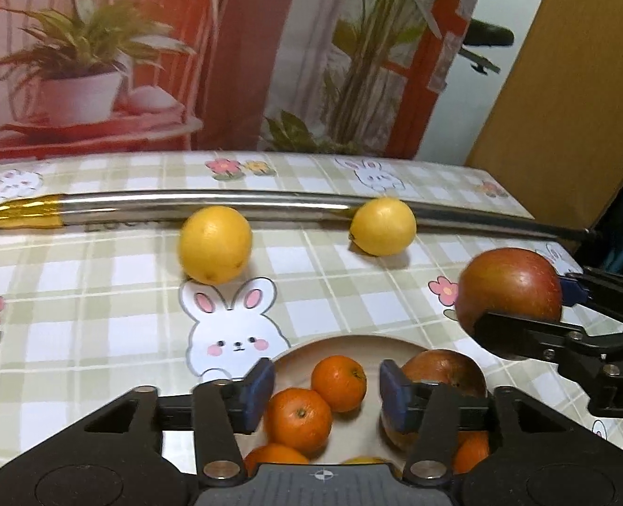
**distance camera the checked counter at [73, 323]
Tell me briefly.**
Approximately 0.190 metres.

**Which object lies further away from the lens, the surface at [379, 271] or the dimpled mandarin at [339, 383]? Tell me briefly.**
Probably the surface at [379, 271].

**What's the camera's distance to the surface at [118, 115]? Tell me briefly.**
Looks like 0.465 metres.

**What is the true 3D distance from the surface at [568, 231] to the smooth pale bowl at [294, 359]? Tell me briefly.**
They're about 0.534 metres apart.

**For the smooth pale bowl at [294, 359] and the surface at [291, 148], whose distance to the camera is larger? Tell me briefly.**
The more distant is the surface at [291, 148].

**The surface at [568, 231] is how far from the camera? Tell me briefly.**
I'd say 0.471 metres.

